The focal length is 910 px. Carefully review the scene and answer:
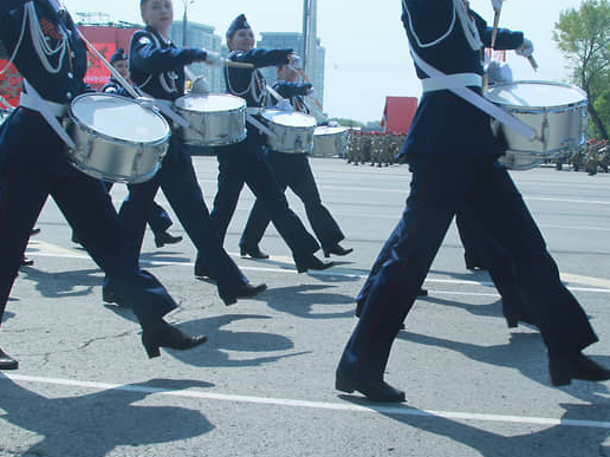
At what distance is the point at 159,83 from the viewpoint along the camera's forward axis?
20.8 ft

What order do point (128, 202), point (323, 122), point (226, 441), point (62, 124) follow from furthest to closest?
point (323, 122)
point (128, 202)
point (62, 124)
point (226, 441)

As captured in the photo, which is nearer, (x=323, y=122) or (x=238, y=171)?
(x=238, y=171)

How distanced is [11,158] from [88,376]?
1126mm

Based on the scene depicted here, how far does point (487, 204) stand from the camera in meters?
4.05

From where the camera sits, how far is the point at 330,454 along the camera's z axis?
11.3 ft

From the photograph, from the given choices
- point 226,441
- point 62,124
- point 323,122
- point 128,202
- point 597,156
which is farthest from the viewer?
point 597,156

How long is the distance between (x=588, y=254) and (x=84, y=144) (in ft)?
19.1

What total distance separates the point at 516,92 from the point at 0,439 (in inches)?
107

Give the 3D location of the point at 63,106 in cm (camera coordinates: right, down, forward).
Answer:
(-122, -62, 469)

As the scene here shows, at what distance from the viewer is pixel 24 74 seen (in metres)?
4.68

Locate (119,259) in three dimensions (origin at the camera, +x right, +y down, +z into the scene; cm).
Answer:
(-92, 15, 462)

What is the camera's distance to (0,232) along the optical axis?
4569mm

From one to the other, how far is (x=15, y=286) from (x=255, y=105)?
2.43m

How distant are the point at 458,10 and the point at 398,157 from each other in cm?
71

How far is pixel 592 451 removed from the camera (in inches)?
135

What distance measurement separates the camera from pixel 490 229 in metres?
4.10

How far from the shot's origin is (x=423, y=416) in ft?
12.7

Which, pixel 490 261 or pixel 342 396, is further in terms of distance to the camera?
pixel 490 261

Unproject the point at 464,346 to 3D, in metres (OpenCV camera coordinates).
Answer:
(0.91, 0.67, 5.17)

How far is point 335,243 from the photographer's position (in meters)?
8.30

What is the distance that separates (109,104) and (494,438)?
106 inches

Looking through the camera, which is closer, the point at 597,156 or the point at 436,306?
the point at 436,306
